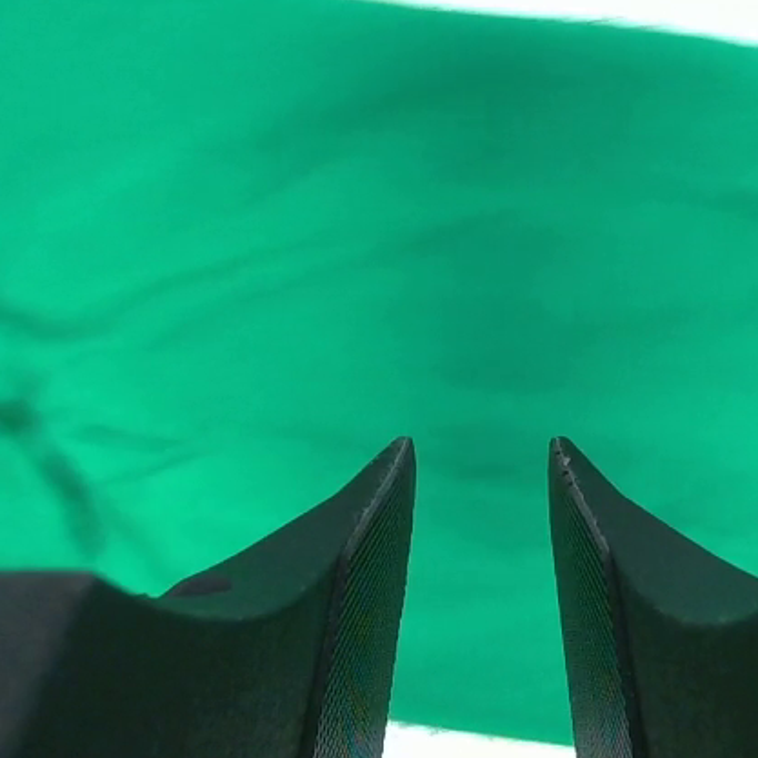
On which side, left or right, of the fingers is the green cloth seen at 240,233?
Left
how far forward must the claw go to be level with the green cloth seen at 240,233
2.5 in
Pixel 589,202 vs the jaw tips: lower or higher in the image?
Higher
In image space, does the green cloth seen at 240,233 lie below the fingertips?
No
